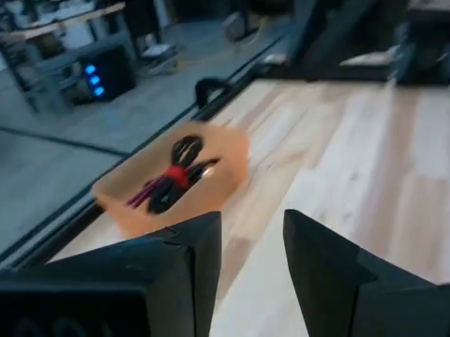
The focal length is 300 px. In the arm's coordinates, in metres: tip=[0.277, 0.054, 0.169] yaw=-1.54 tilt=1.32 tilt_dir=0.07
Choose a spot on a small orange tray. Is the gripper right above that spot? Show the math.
Small orange tray: at (230, 160)
Spot straight below the gripper: below the image
Gap right in the image ~ -0.020 m
Gap up in the image ~ 0.249 m
Image right, in the arm's axes = (cos(yaw), sin(yaw)) = (cos(-1.54), sin(-1.54)) = (0.031, -1.000)
Image up, in the arm's axes = (-sin(yaw), cos(yaw)) = (1.000, 0.031)
Move = gap right * image right + gap up * image up = -0.020 * (0.031, -1.000) + 0.249 * (1.000, 0.031) = (0.248, 0.028) m
Goal = tip + move = (0.277, 0.054) + (0.248, 0.028) = (0.525, 0.082) m
Distance to move = sqrt(0.248**2 + 0.028**2) = 0.250 m
Lined up (within 0.02 m)? 0.250 >= 0.02, so no
